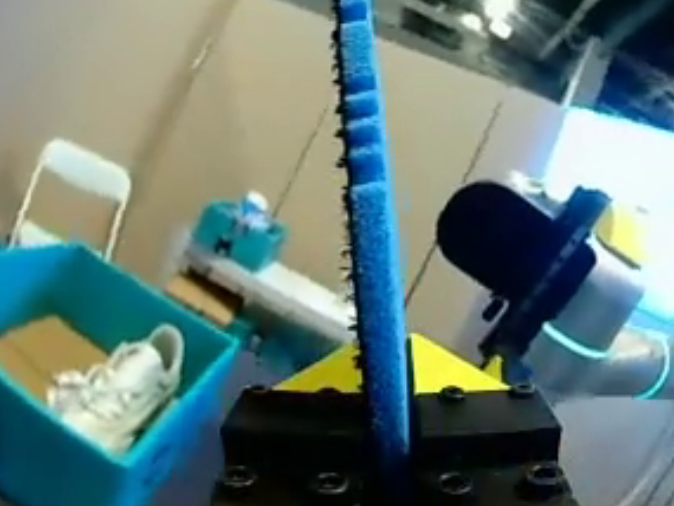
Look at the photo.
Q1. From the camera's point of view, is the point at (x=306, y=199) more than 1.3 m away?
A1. Yes.

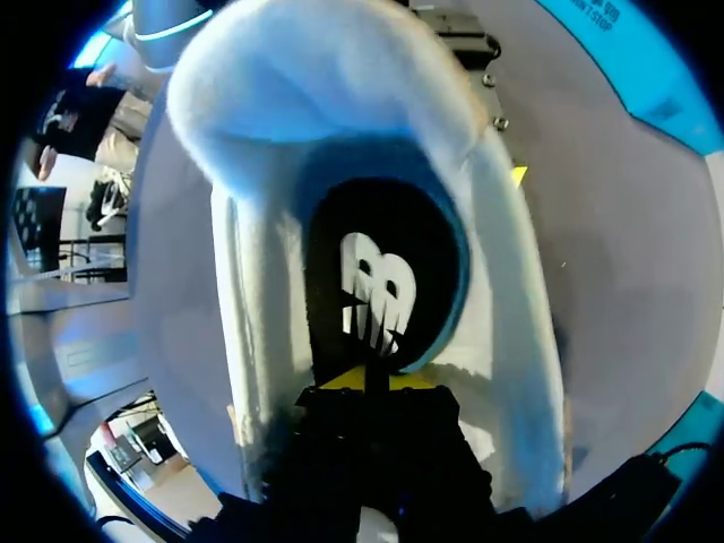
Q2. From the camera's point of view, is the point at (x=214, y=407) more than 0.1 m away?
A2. Yes.

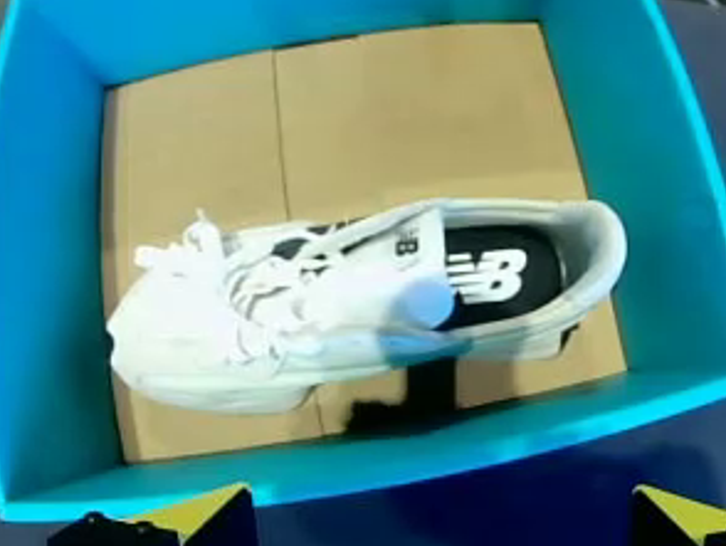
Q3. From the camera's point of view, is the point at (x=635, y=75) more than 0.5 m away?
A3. No.

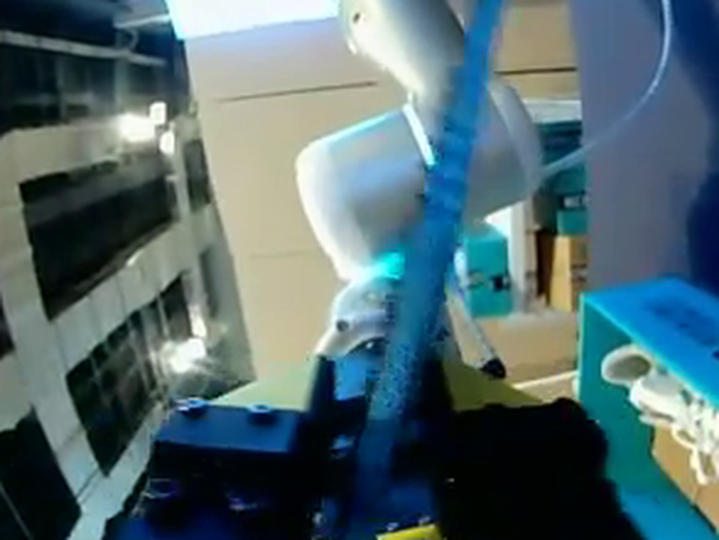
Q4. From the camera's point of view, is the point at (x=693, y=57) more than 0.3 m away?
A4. Yes.

